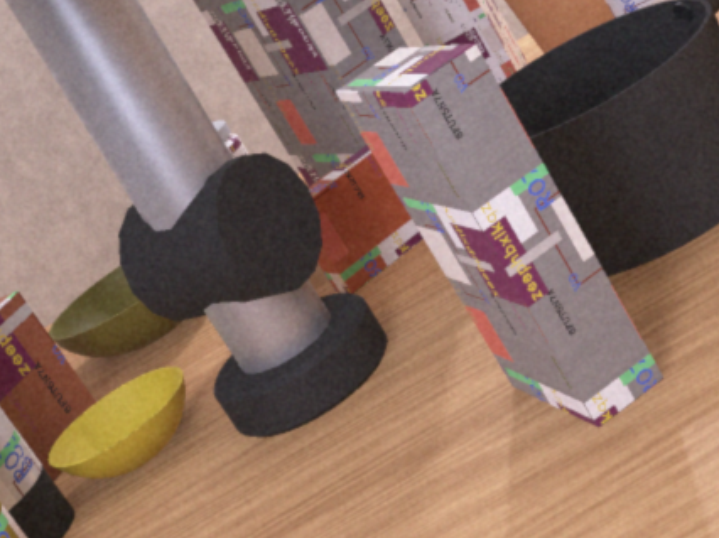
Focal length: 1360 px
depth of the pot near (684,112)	74.6 cm
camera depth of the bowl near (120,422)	97.4 cm
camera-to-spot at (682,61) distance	74.3 cm
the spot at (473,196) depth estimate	60.3 cm
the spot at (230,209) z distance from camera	79.0 cm
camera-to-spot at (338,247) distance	98.2 cm
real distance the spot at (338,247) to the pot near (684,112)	31.2 cm
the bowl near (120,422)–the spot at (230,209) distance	25.4 cm
